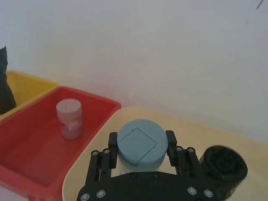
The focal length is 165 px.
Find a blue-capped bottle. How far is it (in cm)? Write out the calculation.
Location: (140, 146)
Opposite edges: (117, 146), (167, 144)
Apparent span = √((167 - 117)² + (146 - 144)²) = 50 px
Physical span ≈ 4.6 cm
Distance from the camera = focal length × physical span / apparent span = 165 × 4.6 / 50 = 15.2 cm
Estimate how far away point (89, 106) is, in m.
0.424
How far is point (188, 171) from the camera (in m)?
0.131
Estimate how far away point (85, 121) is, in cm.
42.8
